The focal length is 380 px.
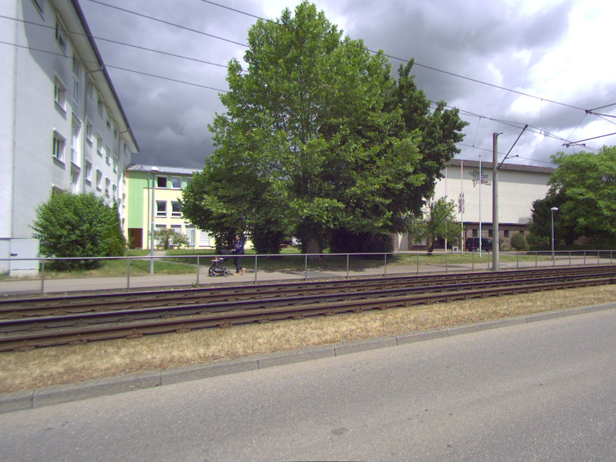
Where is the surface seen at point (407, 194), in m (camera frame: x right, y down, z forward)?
(6.15, -2.18, 23.20)

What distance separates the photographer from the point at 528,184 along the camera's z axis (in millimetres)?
68516

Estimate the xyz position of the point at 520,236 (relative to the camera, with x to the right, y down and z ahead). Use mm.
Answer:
(31747, 807, 55114)

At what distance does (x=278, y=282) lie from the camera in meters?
12.8

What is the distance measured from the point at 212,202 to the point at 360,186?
286 inches

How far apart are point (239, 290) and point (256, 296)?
506mm

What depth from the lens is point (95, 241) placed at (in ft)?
50.3

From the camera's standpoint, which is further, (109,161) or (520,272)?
(109,161)

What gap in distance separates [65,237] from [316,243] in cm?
1155

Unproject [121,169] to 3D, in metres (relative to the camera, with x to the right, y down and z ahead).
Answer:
(-20.89, -6.62, 43.83)

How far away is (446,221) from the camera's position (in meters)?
33.1

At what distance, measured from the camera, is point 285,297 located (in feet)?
31.0

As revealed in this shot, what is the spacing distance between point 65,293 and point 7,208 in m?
6.98

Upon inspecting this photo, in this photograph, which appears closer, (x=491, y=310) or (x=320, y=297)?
(x=491, y=310)

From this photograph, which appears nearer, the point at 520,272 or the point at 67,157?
the point at 520,272

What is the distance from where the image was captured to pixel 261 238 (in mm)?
23411

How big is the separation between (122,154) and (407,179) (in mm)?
35238

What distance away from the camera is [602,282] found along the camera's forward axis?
1295 centimetres

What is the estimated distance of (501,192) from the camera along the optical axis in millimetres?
66988

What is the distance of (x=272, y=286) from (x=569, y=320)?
27.7 ft

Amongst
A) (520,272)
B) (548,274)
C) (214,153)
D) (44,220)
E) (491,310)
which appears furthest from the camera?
(214,153)

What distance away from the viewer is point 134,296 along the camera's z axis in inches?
362

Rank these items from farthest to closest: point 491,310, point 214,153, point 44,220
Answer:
point 214,153, point 44,220, point 491,310
